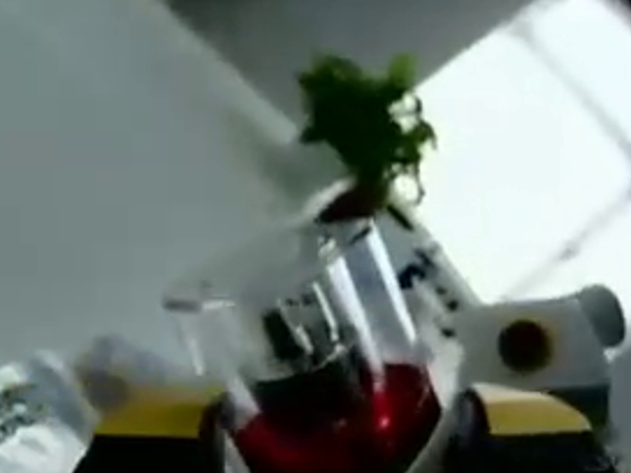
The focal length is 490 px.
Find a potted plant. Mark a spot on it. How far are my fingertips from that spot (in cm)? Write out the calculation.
Where the fingertips would meet: at (318, 373), depth ≈ 12.4 cm
Potted plant: at (360, 112), depth ≈ 105.1 cm
Ahead = object depth - fingertip depth = 105.1 - 12.4 = 92.7 cm
Right of the fingertips ≈ 7.3 cm
Down from the fingertips ≈ -20.3 cm
Distance = √(ahead² + right² + down²) = √(92.7² + 7.3² + (-20.3)²) = 95.2 cm
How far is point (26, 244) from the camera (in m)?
0.24
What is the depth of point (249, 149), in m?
0.94
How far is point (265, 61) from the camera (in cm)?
271.6
